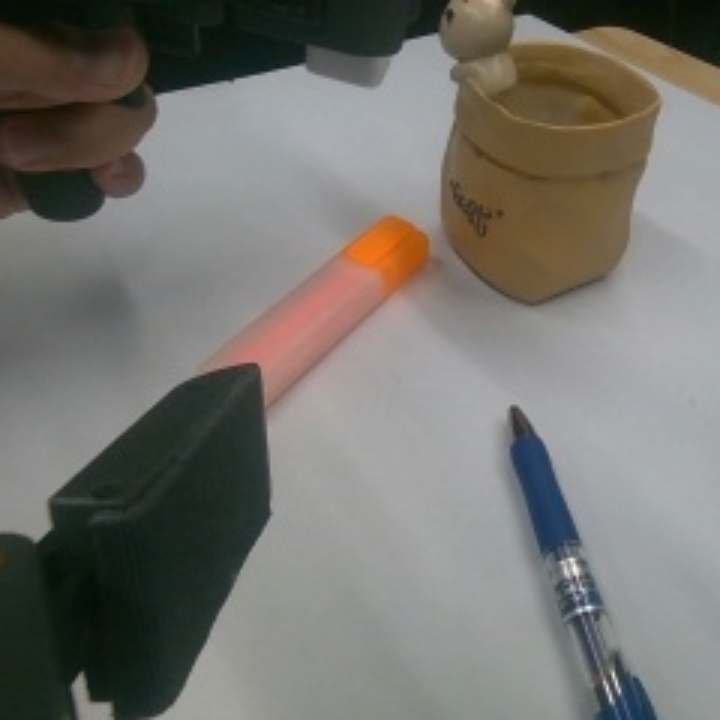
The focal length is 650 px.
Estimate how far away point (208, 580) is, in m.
0.076
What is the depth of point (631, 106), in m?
0.252
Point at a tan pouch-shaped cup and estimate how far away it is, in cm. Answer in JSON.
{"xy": [547, 166], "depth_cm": 22.4}
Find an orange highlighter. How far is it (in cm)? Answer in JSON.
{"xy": [319, 310], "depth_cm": 24.3}
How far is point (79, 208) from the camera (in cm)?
21.9
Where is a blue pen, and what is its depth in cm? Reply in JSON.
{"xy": [571, 559], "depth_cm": 18.0}
